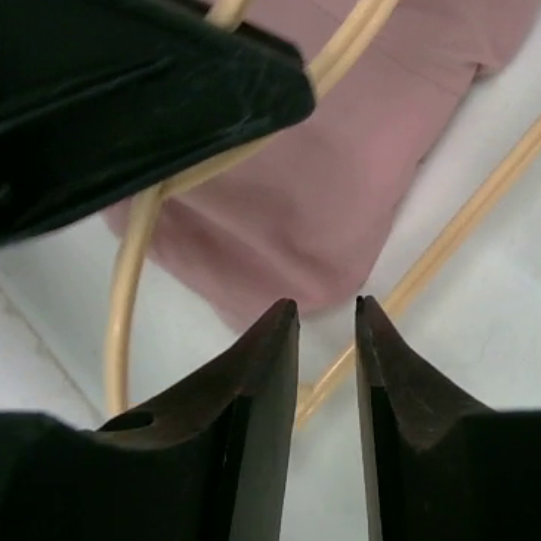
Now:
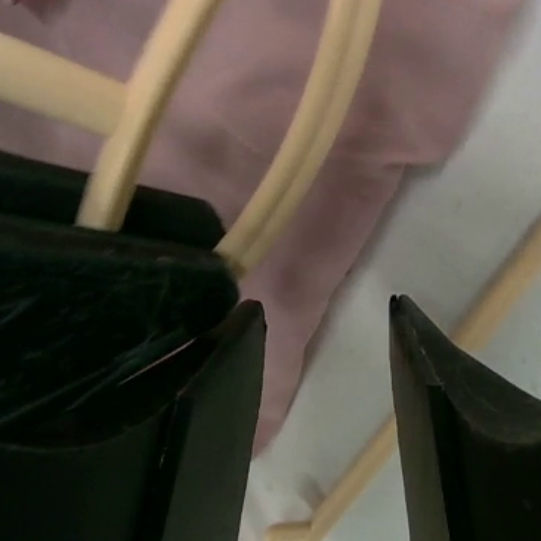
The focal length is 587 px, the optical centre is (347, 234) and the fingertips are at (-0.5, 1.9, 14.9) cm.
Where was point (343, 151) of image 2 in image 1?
[429, 45]
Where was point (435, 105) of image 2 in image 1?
[497, 24]
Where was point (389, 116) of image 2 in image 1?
[465, 24]
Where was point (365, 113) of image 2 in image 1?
[448, 19]
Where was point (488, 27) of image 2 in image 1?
out of view
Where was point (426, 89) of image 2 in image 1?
[492, 10]
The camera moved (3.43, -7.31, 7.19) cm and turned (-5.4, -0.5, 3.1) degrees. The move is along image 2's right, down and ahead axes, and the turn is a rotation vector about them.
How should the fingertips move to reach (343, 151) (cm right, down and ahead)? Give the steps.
Same point in image 1: (429, 45)
Lens distortion: small
Without the rotation = (429, 45) rotated by (5.4, 0.5, -3.1) degrees = (425, -23)
Parallax in y = -23 - 151 = -174 px
Pixels from centre = -23 - 234 = -257 px
Depth = (focal length * move down - pixels from centre * move ahead) / parallax = (587 * (-7.31) - (-257) * 7.19) / (-174) = (-4290.97 - (-1847.83)) / (-174) = -2443.14 / (-174) = 14.0 cm
Right of the camera = (x - centre x) * depth / focal length = (343 - 347) * 14.0 / 587 = -0.1 cm
Down from the camera = (y - centre y) * depth / focal length = (151 - 234) * 14.0 / 587 = -2.0 cm
From the fingertips = (right, down, depth) - fingertips = (-0.1, -2.0, 14.0) - (-0.5, 1.9, 14.9) = (0.4, -3.9, -0.9) cm
Between the fingers? no
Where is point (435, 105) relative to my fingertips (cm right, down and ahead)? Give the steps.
Same point in image 1: (497, 24)
Lens distortion: small
Without the rotation = (497, 24) rotated by (5.4, 0.5, -3.1) degrees = (495, -50)
Parallax in y = -50 - 105 = -155 px
Pixels from centre = -50 - 234 = -284 px
Depth = (focal length * move down - pixels from centre * move ahead) / parallax = (587 * (-7.31) - (-284) * 7.19) / (-155) = (-4290.97 - (-2041.96)) / (-155) = -2249.01 / (-155) = 14.5 cm
Right of the camera = (x - centre x) * depth / focal length = (435 - 347) * 14.5 / 587 = 2.2 cm
Down from the camera = (y - centre y) * depth / focal length = (105 - 234) * 14.5 / 587 = -3.2 cm
From the fingertips = (right, down, depth) - fingertips = (2.2, -3.2, 14.5) - (-0.5, 1.9, 14.9) = (2.7, -5.1, -0.4) cm
Between the fingers? no
